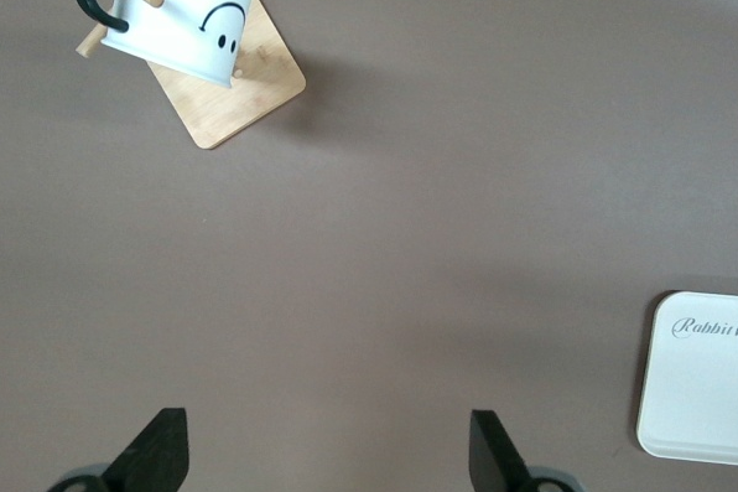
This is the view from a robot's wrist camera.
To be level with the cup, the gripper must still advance 0.18 meters.
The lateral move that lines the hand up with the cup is 0.11 meters to the left.
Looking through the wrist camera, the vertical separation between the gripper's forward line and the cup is 0.20 meters up.
